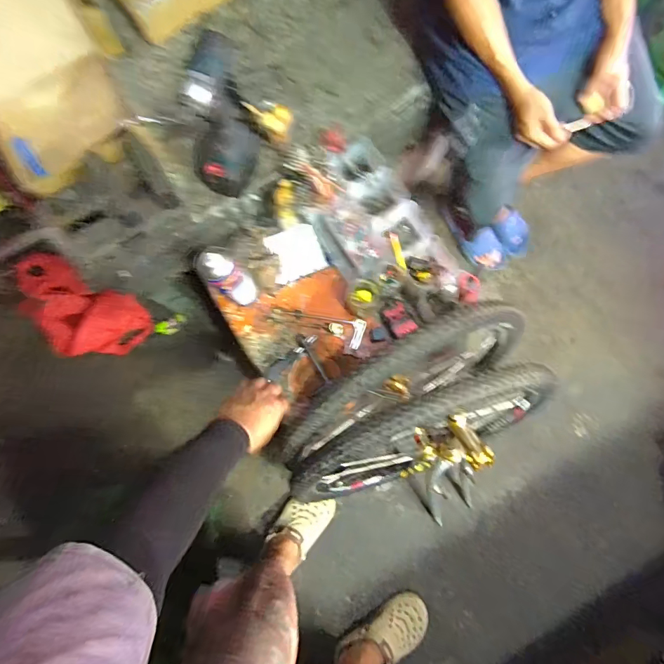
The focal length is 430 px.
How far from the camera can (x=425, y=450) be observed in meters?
1.026

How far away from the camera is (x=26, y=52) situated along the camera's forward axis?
86.0 centimetres

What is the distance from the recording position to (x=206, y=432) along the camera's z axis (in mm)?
619

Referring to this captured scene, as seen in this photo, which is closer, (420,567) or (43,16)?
(43,16)

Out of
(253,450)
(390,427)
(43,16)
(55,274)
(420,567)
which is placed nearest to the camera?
(253,450)

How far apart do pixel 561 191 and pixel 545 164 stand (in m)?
0.391

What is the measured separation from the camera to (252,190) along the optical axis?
37.71 inches

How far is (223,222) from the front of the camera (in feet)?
3.255

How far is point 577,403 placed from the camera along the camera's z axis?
56.61 inches

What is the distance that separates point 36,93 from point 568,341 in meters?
1.537

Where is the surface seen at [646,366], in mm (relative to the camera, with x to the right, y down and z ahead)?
(1023, 110, 1410)

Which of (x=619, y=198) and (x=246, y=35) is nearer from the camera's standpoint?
(x=246, y=35)

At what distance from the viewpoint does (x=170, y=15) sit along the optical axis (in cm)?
98.5

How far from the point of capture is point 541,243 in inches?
61.69

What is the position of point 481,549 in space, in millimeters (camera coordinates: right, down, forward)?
(453, 659, 1316)

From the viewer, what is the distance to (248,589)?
0.756 meters

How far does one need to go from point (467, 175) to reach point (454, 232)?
51.4 centimetres

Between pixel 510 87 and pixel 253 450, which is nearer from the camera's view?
pixel 253 450

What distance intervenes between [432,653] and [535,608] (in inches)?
13.07

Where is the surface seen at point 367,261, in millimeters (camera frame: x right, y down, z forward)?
(77, -154, 949)

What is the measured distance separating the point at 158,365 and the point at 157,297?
452 millimetres

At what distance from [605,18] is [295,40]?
25.86 inches

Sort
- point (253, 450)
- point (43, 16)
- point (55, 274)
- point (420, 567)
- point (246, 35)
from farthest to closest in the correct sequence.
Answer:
point (55, 274), point (420, 567), point (246, 35), point (43, 16), point (253, 450)
